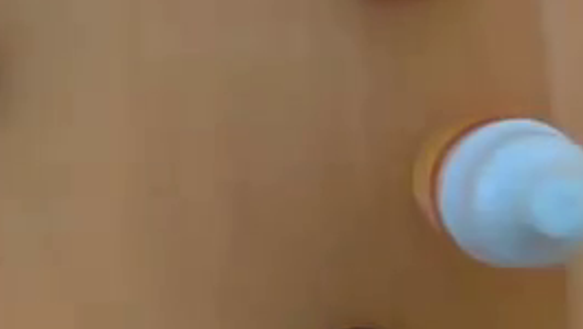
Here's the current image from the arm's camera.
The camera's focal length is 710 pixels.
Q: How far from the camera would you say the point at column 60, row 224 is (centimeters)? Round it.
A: 12
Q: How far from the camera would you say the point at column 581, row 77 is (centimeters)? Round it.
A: 11
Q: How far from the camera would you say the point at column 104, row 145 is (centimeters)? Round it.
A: 12
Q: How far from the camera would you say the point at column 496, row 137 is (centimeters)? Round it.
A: 8
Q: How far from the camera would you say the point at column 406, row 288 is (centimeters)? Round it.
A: 12
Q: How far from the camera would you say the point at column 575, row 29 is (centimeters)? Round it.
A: 11
